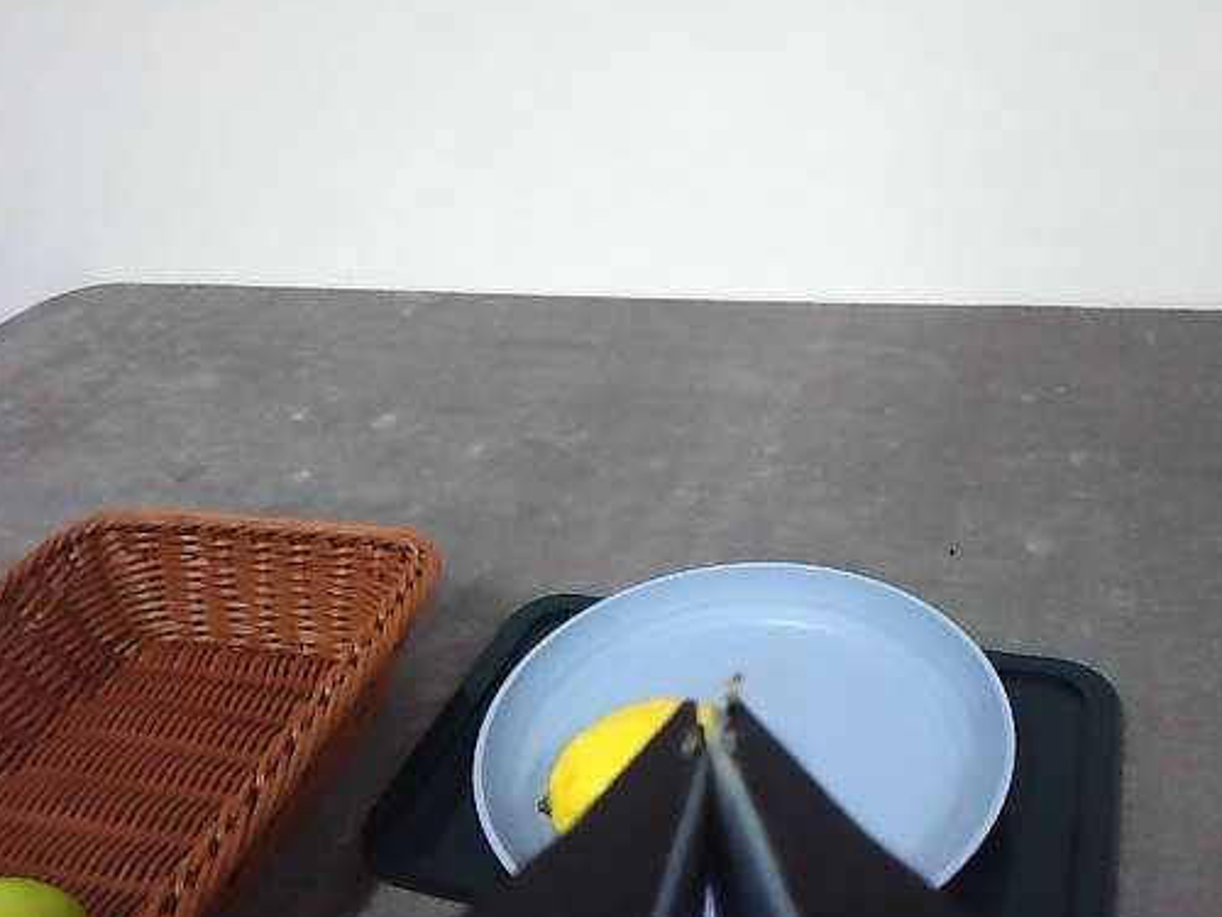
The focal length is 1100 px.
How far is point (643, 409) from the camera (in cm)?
69.0
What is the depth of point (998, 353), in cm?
70.5
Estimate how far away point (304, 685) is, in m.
0.493
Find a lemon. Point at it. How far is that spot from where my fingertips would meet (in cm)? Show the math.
Where the fingertips would meet: pixel (717, 782), depth ≈ 12.3 cm
Lemon: pixel (602, 751), depth ≈ 37.0 cm
Forward = object depth − fingertip depth = 37.0 − 12.3 = 24.7 cm
Right of the fingertips ≈ -3.7 cm
Down from the fingertips ≈ 4.9 cm
Total distance = √(forward² + right² + down²) = √(24.7² + (-3.7)² + 4.9²) = 25.5 cm
